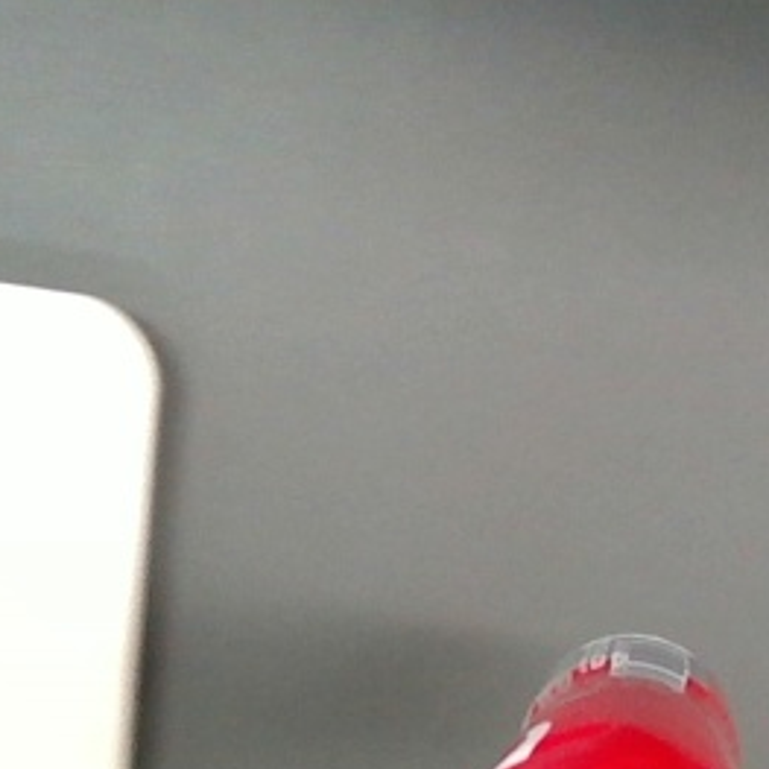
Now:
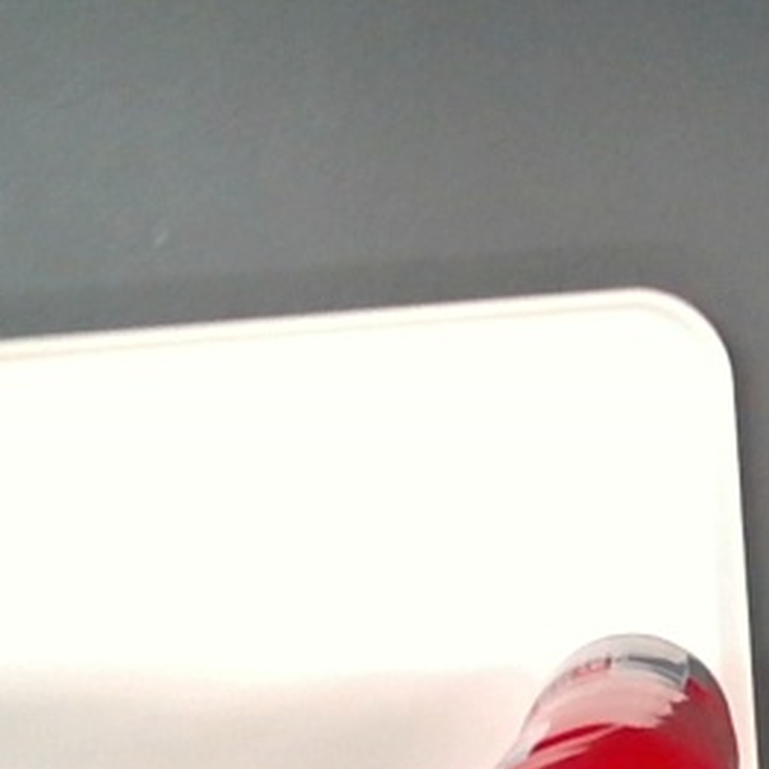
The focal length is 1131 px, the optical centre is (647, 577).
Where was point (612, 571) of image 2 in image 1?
[31, 552]
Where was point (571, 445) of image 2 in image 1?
[12, 431]
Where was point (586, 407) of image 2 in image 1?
[31, 400]
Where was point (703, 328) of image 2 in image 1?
[145, 353]
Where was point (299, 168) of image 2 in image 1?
out of view
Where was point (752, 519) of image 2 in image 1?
[167, 534]
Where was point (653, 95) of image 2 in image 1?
[139, 135]
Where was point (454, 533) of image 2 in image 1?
out of view
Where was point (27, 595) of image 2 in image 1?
out of view
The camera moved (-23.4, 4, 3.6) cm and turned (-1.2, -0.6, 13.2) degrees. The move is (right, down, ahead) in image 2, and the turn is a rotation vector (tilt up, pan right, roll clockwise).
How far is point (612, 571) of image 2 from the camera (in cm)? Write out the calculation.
In image 1: (31, 552)
Lens distortion: small
Without the rotation = (31, 552) rotated by (1.2, 0.6, -13.2) degrees = (54, 668)
Shift in x = 54 - 612 = -558 px
Pixels from centre = 54 - 647 = -593 px
Depth = (focal length · move right - pixels from centre · move ahead) / shift = (1131 · (-23.4) - (-593) · 3.6) / (-558) = (-26465.4 - (-2134.8)) / (-558) = -24330.6 / (-558) = 43.6 cm
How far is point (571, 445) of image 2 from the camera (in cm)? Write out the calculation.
In image 1: (12, 431)
Lens distortion: small
Without the rotation = (12, 431) rotated by (1.2, 0.6, -13.2) degrees = (7, 555)
Shift in x = 7 - 571 = -564 px
Pixels from centre = 7 - 647 = -640 px
Depth = (focal length · move right - pixels from centre · move ahead) / shift = (1131 · (-23.4) - (-640) · 3.6) / (-564) = (-26465.4 - (-2304)) / (-564) = -24161.4 / (-564) = 42.8 cm
